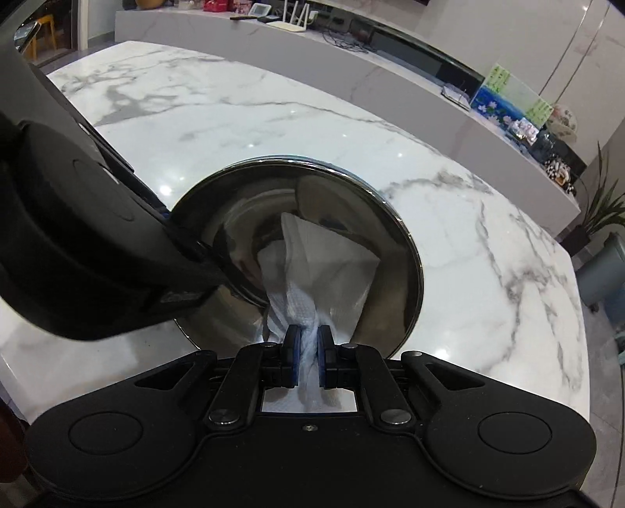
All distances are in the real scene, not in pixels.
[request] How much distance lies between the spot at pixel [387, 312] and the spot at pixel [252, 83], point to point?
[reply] approx. 17.4 inches
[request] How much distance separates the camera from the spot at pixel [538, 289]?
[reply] approx. 9.0 inches
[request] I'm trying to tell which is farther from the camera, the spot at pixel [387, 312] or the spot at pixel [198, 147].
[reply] the spot at pixel [198, 147]
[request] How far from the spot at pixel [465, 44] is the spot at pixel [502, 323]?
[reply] approx. 54.9 inches
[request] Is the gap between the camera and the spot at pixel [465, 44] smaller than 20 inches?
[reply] no
